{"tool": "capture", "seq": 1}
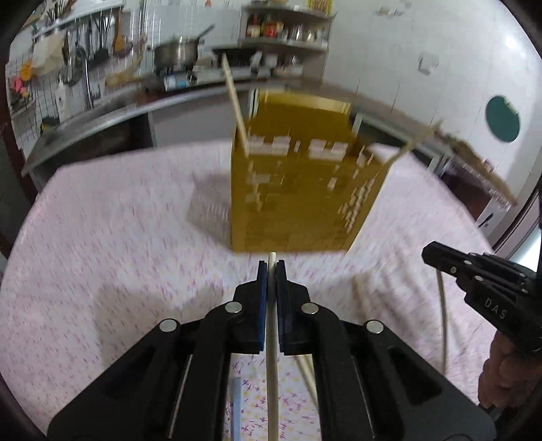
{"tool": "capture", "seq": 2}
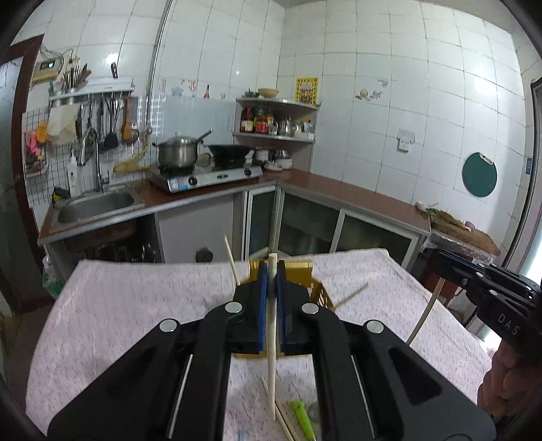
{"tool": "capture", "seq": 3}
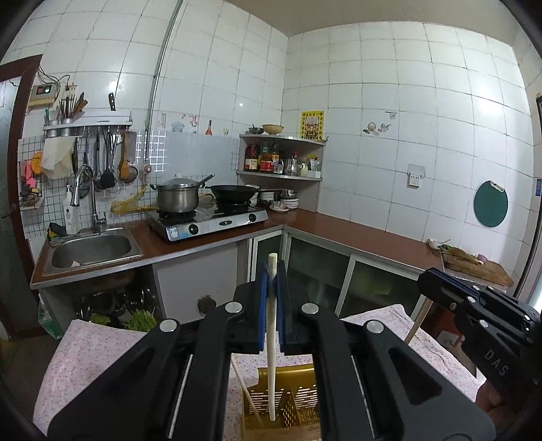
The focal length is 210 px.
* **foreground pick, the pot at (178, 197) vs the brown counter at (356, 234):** the pot
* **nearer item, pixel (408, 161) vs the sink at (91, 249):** the sink at (91, 249)
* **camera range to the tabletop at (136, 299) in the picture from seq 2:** 38.2 centimeters
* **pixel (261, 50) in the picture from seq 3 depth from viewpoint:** 160.9 centimeters
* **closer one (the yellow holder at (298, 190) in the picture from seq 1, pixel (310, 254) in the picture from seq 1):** the yellow holder at (298, 190) in the picture from seq 1
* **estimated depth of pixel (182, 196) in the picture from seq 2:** 101.0 centimeters
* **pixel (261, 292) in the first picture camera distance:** 9.0 centimeters
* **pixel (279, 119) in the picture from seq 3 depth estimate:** 204.8 centimeters
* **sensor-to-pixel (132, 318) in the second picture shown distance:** 33.3 centimeters
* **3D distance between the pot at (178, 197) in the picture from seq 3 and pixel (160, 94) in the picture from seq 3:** 77.1 centimeters
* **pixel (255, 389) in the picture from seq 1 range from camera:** 14.0 centimeters
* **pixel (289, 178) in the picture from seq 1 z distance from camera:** 18.0 centimeters
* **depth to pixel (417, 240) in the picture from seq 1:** 29.4 centimeters
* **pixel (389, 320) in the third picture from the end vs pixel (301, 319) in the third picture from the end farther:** pixel (389, 320) in the third picture from the end
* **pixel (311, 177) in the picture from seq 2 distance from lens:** 180.5 centimeters
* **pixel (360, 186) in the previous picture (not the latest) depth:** 170.7 centimeters
